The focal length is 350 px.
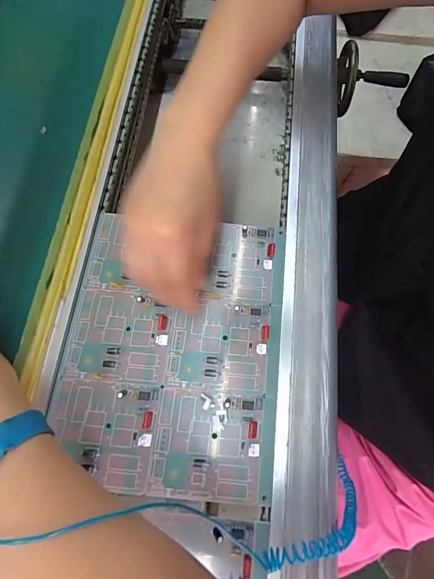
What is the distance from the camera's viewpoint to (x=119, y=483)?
31.3 centimetres

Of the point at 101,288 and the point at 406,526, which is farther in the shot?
the point at 406,526

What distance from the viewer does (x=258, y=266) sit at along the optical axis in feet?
1.080

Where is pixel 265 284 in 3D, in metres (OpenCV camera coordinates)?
(0.046, -0.009, 0.326)

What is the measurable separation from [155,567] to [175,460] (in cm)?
10.1

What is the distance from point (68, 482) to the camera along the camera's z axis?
24.3cm

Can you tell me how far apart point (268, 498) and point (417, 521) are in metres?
0.239

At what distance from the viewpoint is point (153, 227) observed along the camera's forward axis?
23.4cm

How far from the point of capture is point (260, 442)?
307mm

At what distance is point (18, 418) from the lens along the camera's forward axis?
25.5cm

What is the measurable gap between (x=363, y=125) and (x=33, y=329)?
0.582m

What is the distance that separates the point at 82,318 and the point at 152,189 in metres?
0.149

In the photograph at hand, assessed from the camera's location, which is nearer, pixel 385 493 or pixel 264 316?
pixel 264 316

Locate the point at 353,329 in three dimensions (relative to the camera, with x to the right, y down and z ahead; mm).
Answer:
(143, 36, 369)

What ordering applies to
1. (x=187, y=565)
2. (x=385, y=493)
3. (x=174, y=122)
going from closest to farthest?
(x=187, y=565)
(x=174, y=122)
(x=385, y=493)

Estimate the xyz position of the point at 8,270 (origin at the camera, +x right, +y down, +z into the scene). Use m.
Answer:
(-0.199, -0.026, 0.372)

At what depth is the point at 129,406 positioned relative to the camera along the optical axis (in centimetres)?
32.1

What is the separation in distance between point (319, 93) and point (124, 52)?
229mm

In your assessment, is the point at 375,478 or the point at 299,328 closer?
the point at 299,328

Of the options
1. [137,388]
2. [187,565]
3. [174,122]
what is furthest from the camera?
[137,388]

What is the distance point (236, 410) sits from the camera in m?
0.313

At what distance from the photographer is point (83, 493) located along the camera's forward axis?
0.786 ft

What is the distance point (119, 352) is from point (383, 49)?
0.693 meters
